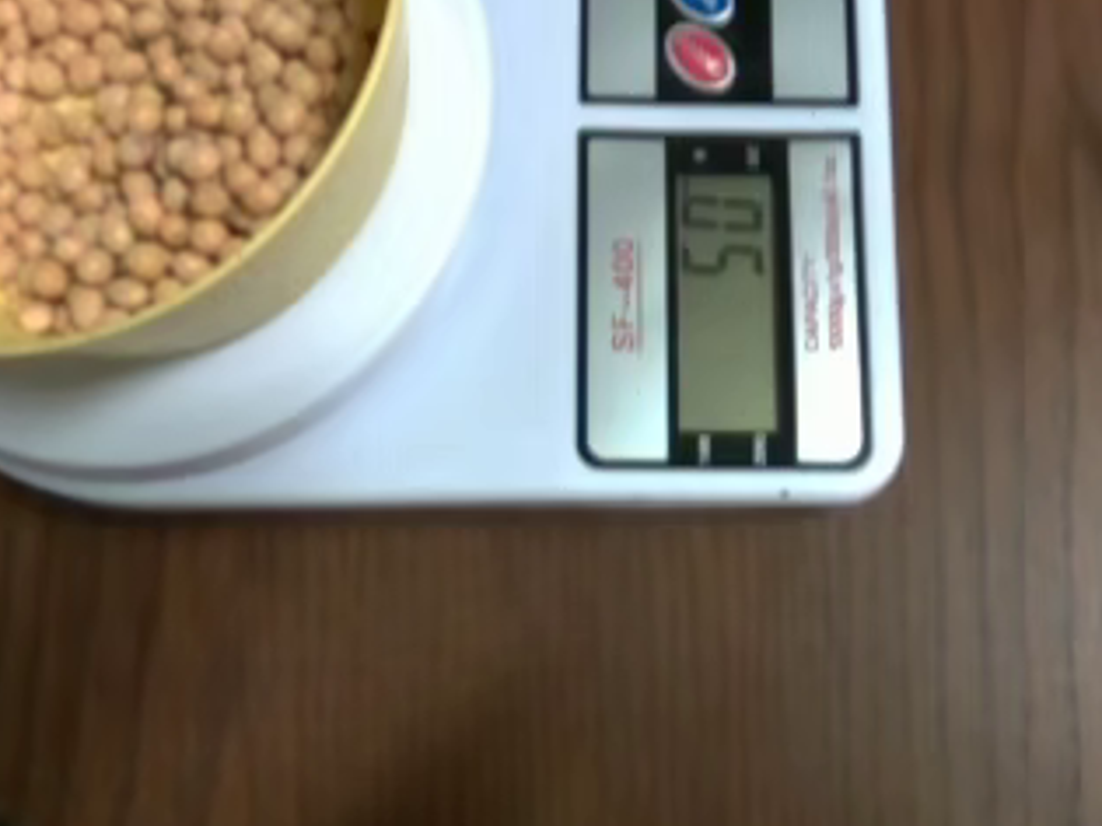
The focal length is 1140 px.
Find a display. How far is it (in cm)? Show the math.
Pixel: (729, 274)
Opposite edges: (725, 175), (730, 431)
Size in pixels = sqrt((730 - 725)**2 + (431 - 175)**2) = 256 px
Real size ~ 5.1 cm
Distance = focal length * real size / size in pixels = 1140 * 5.1 / 256 = 22.7 cm
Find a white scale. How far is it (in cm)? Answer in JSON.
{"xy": [589, 334], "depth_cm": 21.6}
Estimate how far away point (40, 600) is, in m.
0.238
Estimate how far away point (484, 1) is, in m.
0.231
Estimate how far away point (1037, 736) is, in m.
0.211
